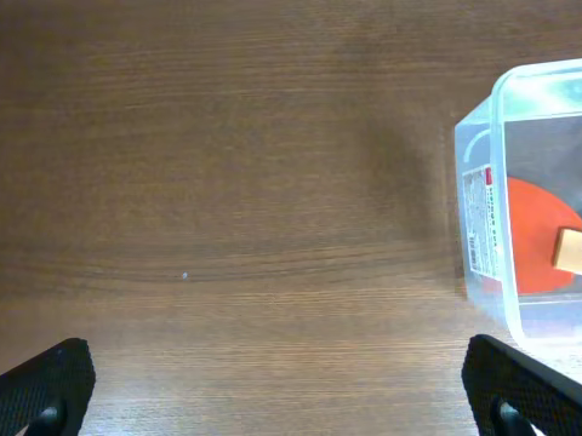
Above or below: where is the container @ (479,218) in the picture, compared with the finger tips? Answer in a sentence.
The container @ (479,218) appears above the finger tips in the picture.
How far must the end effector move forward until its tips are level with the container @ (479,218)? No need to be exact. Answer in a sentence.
The container @ (479,218) lies ahead of the gripper tips, along the gripper axis, by 19 cm.
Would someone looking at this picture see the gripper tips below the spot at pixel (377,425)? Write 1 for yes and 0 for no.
0.
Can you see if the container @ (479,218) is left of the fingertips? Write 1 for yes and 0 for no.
0
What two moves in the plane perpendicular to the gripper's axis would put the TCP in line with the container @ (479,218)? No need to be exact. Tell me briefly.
Move 15 cm right and 6 cm down.
